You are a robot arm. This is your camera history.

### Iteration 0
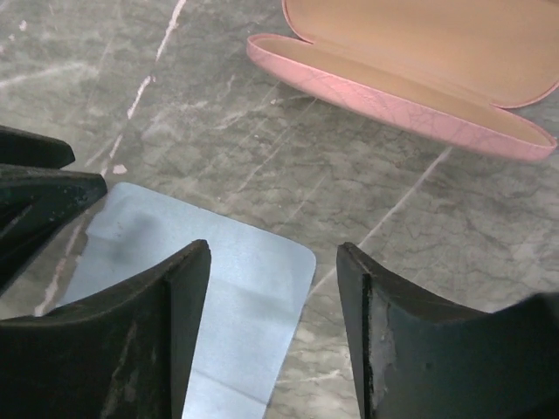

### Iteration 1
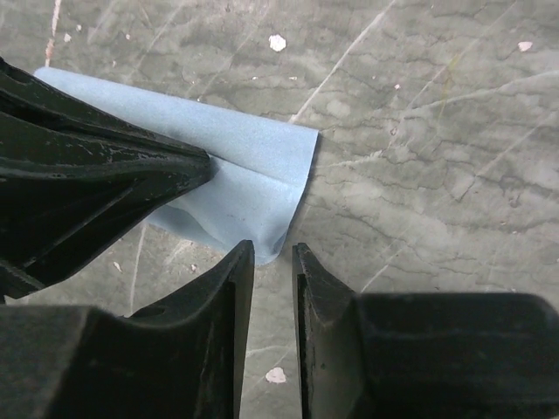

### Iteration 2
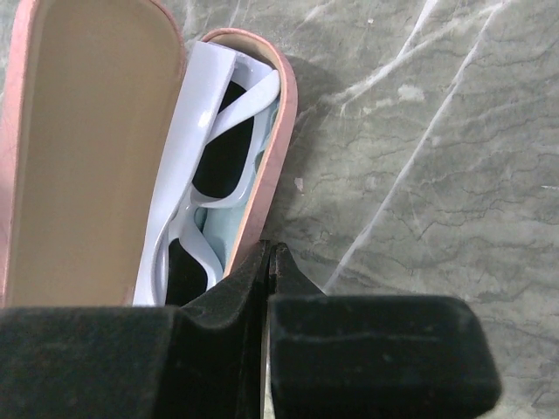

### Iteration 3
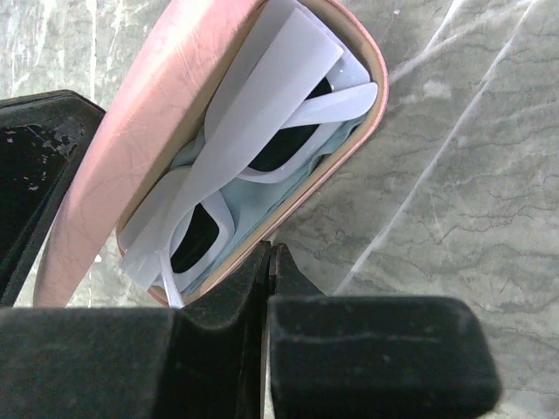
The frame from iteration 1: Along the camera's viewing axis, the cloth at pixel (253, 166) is 16.0 cm out.
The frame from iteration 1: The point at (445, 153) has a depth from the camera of 14.2 cm.
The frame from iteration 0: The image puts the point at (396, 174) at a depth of 20.3 cm.
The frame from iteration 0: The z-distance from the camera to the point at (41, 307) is 20.6 cm.
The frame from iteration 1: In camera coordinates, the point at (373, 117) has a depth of 14.6 cm.
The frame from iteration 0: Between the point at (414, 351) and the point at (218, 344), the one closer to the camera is the point at (414, 351).
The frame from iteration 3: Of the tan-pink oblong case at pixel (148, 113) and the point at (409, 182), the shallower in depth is the tan-pink oblong case at pixel (148, 113).
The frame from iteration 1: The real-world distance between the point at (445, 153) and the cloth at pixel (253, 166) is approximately 8.3 cm.
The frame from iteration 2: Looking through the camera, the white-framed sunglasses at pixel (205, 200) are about 14.2 cm away.
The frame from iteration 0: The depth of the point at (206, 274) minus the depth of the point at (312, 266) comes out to -5.3 cm.
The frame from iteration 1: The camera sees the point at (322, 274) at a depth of 10.9 cm.
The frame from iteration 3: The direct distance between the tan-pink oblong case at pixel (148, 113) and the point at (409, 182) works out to 8.7 cm.
